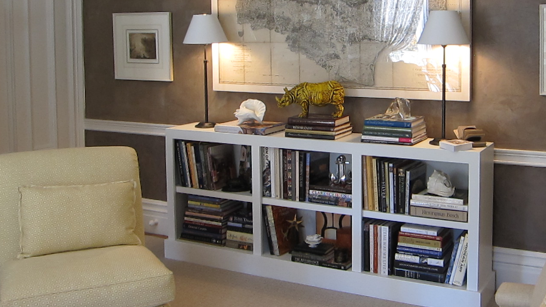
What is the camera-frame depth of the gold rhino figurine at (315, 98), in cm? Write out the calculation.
Edges: (275, 99), (344, 98)
Physical size across the view ≈ 40.1 cm
Size in pixels = √((344 - 275)² + (99 - 98)²) = 69 px
Focal length ≈ 600 px
Depth = focal length · physical size / size in pixels = 600 · 40.1 / 69 = 348.7 cm
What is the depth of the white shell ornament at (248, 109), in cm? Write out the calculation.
Edges: (235, 111), (265, 111)
Physical size across the view ≈ 19.0 cm
Size in pixels = 265 - 235 = 30 px
Depth = focal length · physical size / size in pixels = 600 · 19.0 / 30 = 380.0 cm
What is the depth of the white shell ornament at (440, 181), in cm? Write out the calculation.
Edges: (426, 187), (454, 187)
Physical size across the view ≈ 14.7 cm
Size in pixels = 454 - 426 = 28 px
Depth = focal length · physical size / size in pixels = 600 · 14.7 / 28 = 315.0 cm
